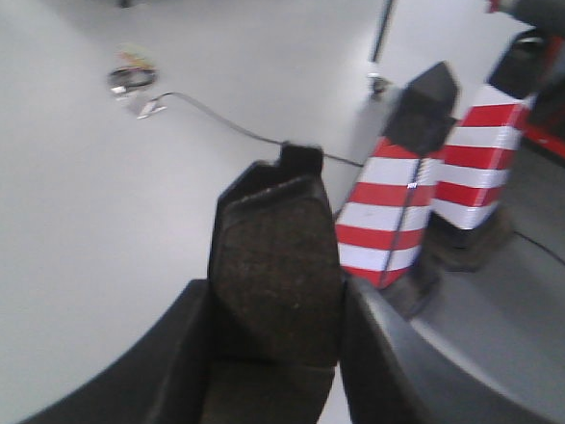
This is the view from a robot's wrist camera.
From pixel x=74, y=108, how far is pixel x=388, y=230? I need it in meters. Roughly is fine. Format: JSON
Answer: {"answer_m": 1.32}
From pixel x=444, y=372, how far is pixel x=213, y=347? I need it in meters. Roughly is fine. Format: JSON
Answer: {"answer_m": 0.06}
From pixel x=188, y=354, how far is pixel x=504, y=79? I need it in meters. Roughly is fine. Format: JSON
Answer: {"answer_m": 1.30}
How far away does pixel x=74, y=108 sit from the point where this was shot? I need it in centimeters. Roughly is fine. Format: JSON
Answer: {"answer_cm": 181}
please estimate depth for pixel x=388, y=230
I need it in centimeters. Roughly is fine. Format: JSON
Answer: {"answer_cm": 114}
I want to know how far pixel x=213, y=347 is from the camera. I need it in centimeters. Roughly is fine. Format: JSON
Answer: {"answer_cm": 13}
